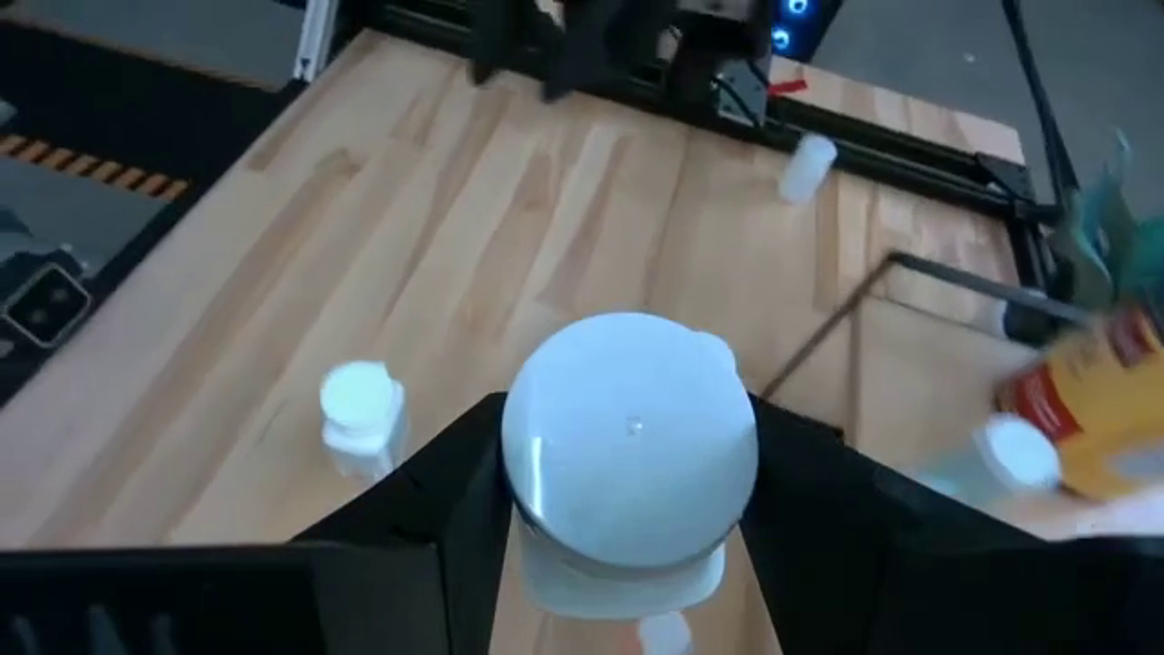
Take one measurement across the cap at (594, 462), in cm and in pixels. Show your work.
Physical size ≈ 3.9 cm
Edges: (500, 430), (742, 514)
Size in the image = √((742 − 500)² + (514 − 430)²) = 256 px
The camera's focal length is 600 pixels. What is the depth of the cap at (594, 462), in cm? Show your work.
Distance from the camera = focal length × physical size ÷ size in the image = 600 × 3.9 ÷ 256 = 9.1 cm
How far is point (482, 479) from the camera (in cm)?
7.6
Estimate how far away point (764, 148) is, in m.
0.636
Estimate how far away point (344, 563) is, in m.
0.041
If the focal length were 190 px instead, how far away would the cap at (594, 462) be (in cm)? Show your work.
Distance from the camera = focal length × physical size ÷ size in the image = 190 × 3.9 ÷ 256 = 2.9 cm
